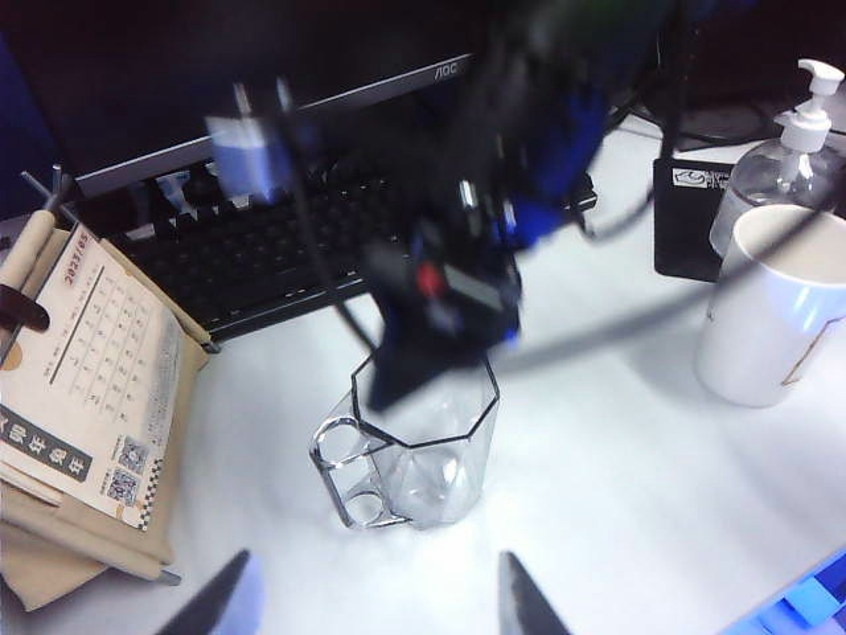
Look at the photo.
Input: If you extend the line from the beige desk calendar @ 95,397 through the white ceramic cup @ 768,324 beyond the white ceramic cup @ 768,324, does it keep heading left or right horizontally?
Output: Right
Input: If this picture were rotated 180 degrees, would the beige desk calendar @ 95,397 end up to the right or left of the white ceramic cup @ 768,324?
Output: Right
